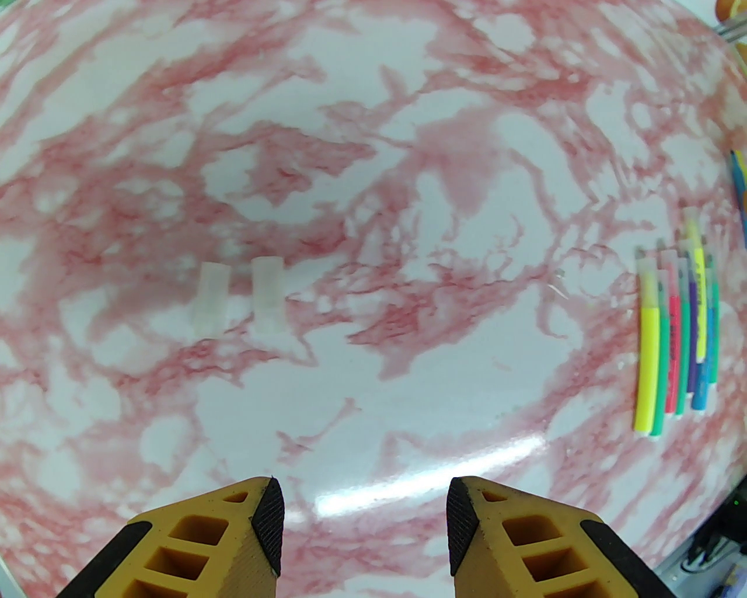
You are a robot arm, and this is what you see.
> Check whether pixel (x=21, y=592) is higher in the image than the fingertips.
No.
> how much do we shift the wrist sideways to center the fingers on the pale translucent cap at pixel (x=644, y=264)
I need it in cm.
Right by 20.9 cm.
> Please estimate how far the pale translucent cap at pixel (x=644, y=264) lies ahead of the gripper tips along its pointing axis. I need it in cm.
Approx. 14.0 cm.
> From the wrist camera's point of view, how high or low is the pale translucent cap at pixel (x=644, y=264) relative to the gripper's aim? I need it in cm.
Up by 0.4 cm.
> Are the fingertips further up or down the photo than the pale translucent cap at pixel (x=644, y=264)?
Down.
